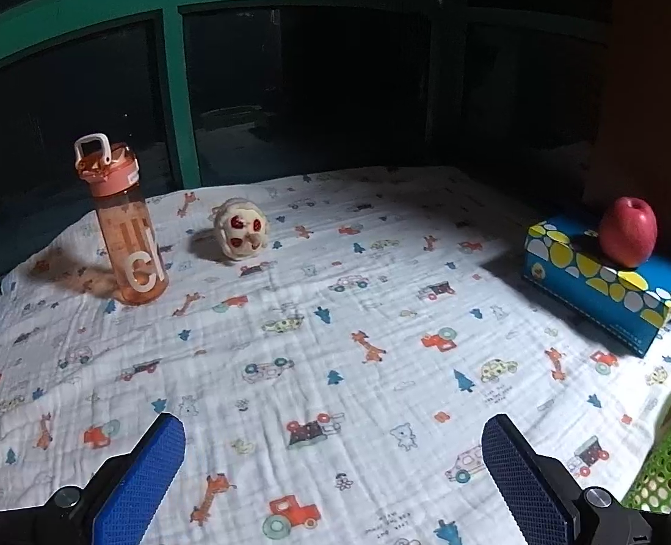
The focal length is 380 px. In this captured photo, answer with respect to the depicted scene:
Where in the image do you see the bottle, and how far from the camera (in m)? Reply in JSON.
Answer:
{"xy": [124, 229], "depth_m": 0.415}

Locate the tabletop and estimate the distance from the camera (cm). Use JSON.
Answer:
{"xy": [331, 345], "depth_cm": 40.1}

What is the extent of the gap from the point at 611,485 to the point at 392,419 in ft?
0.718

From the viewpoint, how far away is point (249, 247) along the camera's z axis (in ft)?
1.757

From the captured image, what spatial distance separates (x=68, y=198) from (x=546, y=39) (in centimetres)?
98.1

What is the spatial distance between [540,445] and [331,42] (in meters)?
0.757

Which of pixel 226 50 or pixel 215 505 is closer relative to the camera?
pixel 215 505

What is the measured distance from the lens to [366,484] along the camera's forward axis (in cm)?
26.2

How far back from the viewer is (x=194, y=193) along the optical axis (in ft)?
2.134

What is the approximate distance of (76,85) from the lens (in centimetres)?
47.5

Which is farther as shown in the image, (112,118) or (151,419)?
(112,118)

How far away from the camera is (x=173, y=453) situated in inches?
3.91

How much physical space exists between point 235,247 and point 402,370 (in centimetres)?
29.9

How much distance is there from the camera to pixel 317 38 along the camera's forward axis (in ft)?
2.123

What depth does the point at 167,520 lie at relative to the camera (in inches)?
8.92

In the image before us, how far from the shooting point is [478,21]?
689 mm

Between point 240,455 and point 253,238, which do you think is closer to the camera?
point 240,455

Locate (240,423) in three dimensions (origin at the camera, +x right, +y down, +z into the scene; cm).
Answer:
(-8.7, 13.5, 31.3)

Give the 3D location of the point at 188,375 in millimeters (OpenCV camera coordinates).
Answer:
(-155, 105, 363)
